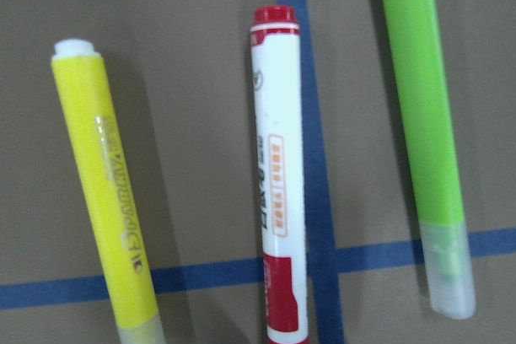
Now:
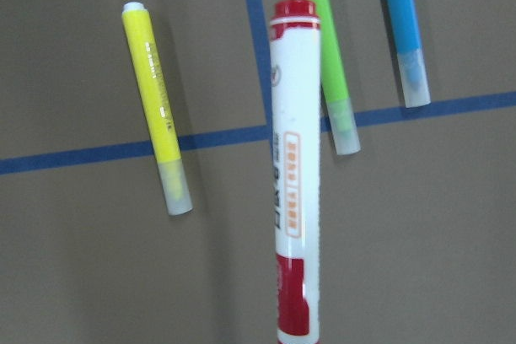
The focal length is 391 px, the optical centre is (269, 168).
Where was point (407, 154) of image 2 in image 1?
out of view
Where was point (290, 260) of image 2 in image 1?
moved
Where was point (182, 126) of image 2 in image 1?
[162, 252]
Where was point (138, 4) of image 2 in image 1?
[82, 44]
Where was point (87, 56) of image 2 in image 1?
out of view
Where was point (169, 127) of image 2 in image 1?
[138, 264]
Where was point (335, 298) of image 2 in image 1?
out of view
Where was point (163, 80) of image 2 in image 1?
[126, 180]
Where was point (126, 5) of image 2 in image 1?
[58, 46]
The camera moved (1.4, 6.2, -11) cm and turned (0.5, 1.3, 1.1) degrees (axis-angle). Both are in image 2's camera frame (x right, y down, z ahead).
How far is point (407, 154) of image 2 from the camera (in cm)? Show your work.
Match in image 1: out of view, so can't triangulate
Depth ≈ 26.5 cm
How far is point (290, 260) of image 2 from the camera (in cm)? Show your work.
Match in image 1: it moved, so can't triangulate
Depth ≈ 12.1 cm
